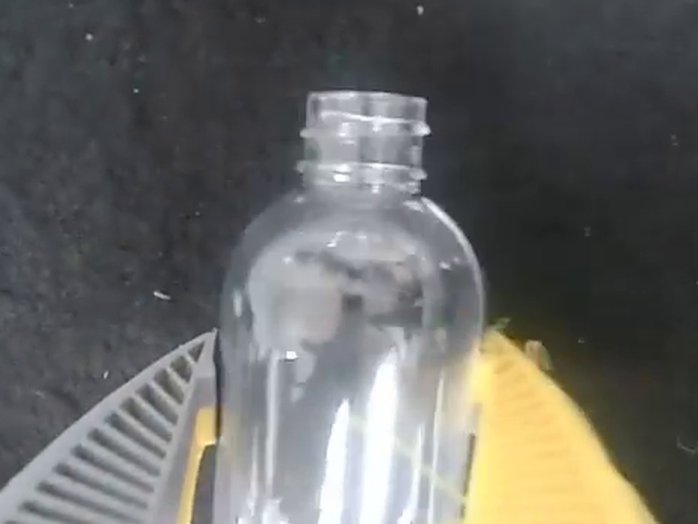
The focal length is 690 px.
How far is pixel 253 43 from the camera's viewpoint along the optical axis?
0.487ft

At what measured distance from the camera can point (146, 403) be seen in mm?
107

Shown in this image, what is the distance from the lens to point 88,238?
16.9 cm

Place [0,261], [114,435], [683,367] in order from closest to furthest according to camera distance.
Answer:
[114,435] → [683,367] → [0,261]

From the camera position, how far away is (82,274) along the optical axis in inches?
6.73

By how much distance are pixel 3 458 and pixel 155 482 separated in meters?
0.117

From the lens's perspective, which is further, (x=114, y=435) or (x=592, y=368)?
(x=592, y=368)

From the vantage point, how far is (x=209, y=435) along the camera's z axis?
113 mm

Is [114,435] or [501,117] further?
[501,117]

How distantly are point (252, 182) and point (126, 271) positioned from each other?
0.135ft

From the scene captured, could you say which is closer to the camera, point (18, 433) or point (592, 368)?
point (592, 368)

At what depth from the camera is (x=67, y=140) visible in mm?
166

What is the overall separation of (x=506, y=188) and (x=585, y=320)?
0.030m

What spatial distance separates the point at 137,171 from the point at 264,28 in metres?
0.046

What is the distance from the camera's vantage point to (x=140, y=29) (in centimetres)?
15.7

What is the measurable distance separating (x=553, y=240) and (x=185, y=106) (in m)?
0.085

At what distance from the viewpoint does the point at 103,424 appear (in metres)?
0.100

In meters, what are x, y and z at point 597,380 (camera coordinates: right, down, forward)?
(0.048, 0.023, 0.139)

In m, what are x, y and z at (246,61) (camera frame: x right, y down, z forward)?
(-0.023, -0.044, 0.149)

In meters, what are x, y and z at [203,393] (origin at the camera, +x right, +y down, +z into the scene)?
(-0.024, 0.022, 0.115)

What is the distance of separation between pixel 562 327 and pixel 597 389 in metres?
0.014

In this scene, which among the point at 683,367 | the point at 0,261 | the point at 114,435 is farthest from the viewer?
the point at 0,261

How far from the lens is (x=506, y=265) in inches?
5.51
